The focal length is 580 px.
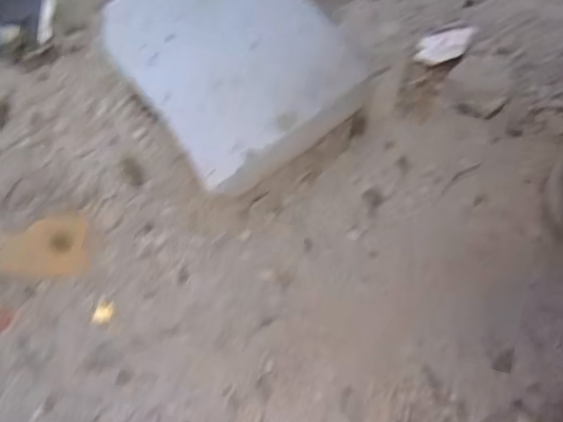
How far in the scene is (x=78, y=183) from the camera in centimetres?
53.6

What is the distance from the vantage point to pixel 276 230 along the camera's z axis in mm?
526

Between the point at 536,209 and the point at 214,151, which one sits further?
the point at 536,209

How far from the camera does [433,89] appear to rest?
554mm

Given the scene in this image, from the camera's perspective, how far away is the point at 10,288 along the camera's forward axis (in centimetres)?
51.0

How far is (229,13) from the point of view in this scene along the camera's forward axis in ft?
1.624

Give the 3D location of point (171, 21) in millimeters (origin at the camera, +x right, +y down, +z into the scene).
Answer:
(-96, -164, 497)

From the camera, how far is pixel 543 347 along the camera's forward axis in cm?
50.9

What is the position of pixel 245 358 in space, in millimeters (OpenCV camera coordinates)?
(-32, 132, 511)

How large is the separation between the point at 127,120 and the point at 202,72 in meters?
0.107

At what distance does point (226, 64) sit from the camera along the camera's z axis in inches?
19.12

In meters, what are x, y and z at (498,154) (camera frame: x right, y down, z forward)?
(0.201, -0.053, 0.545)

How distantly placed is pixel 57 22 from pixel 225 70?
205 mm

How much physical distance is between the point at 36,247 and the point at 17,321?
0.068 metres

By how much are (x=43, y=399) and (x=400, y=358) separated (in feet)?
1.040

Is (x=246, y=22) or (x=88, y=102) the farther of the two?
(x=88, y=102)

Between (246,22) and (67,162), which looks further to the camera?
(67,162)

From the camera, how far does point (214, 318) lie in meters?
0.514

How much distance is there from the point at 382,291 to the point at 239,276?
131mm

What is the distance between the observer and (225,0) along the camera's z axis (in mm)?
497

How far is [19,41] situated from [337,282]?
38.7cm
